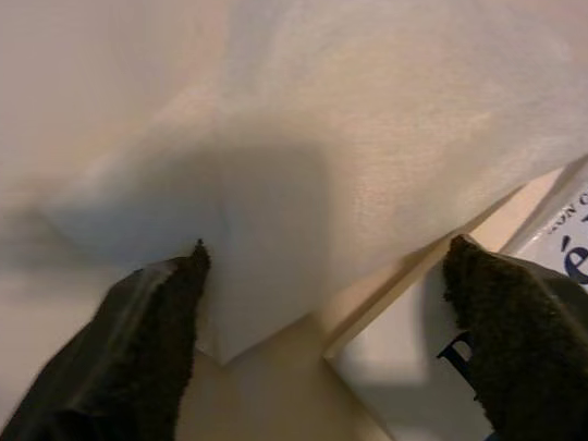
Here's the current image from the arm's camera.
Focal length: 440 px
Distance (pixel <462, 433>, the book at pixel <419, 409>): 0.9 centimetres.
the blanket at pixel <370, 136> observed depth: 10.0 centimetres.
the book at pixel <419, 409> depth estimate: 9.0 centimetres.
pixel <462, 433> depth (from camera): 8.9 centimetres.
pixel <370, 235> or pixel <538, 374> farther away: Pixel <370, 235>.
pixel <239, 286> distance from viewpoint: 9.8 centimetres.
